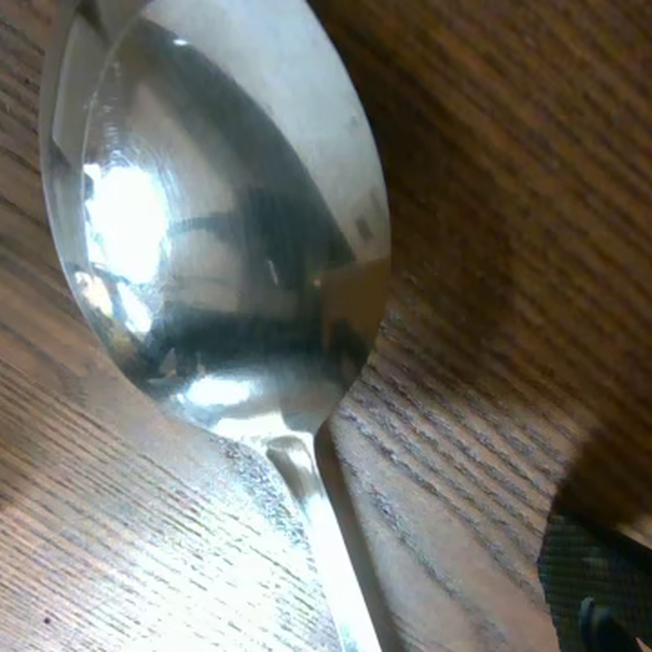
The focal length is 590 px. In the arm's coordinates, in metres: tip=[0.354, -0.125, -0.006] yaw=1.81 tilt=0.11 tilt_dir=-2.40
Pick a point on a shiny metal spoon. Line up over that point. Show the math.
Shiny metal spoon: at (216, 192)
Going straight down, the gripper lands at: (258, 513)
Gap right in the picture ≈ -0.004 m
Gap up in the picture ≈ 0.056 m
Picture right, in the arm's axes = (cos(yaw), sin(yaw)) = (cos(1.81), sin(1.81)) = (-0.237, 0.972)
Picture up, in the arm's axes = (-sin(yaw), cos(yaw)) = (-0.972, -0.237)
Move = gap right × picture right + gap up × picture up = -0.004 × (-0.237, 0.972) + 0.056 × (-0.972, -0.237) = (-0.053, -0.017) m
Target = tip + move = (0.354, -0.125) + (-0.053, -0.017) = (0.301, -0.142) m
Distance to move = √((-0.053)² + (-0.017)²) = 0.056 m
Lined up already (within 0.02 m)? 0.056 ≥ 0.02, so no
